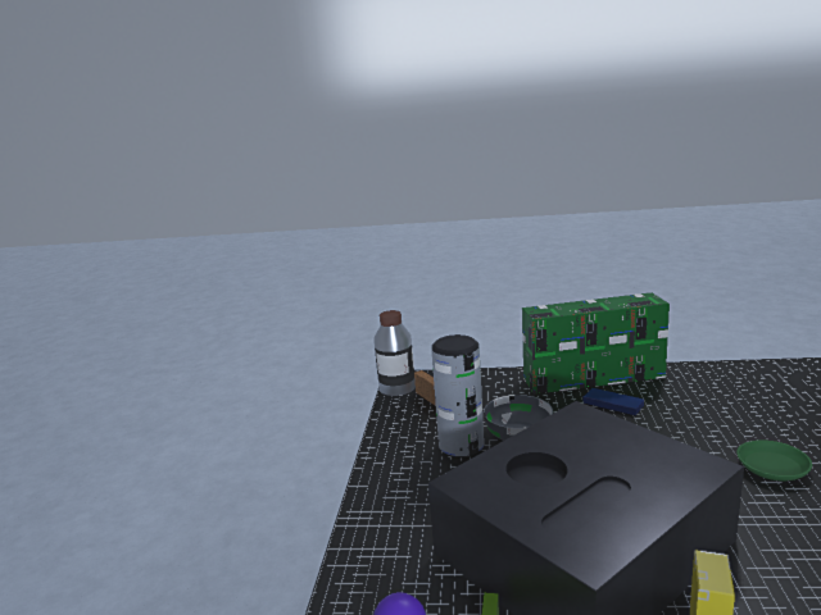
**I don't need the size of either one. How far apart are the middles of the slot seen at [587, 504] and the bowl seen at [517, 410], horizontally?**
roughly 24.2 cm

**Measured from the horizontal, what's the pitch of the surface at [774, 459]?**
roughly 1 deg

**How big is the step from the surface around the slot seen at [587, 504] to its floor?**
roughly 0.3 cm

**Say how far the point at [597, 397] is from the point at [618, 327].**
roughly 9.9 cm

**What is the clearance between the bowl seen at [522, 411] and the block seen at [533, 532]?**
roughly 4.5 cm

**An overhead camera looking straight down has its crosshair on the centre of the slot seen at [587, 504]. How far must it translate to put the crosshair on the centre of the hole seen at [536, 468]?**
roughly 6.2 cm

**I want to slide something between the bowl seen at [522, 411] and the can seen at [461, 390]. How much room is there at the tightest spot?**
roughly 0.6 cm

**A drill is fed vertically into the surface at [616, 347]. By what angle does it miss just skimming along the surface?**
roughly 0 deg

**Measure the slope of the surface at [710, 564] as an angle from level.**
roughly 0 deg

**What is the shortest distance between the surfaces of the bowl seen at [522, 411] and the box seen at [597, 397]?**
roughly 7.4 cm

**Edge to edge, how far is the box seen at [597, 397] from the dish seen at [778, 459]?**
roughly 12.6 cm

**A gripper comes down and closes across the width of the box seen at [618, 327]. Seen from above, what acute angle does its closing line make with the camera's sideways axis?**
roughly 85 deg

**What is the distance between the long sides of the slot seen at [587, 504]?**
roughly 2.9 cm

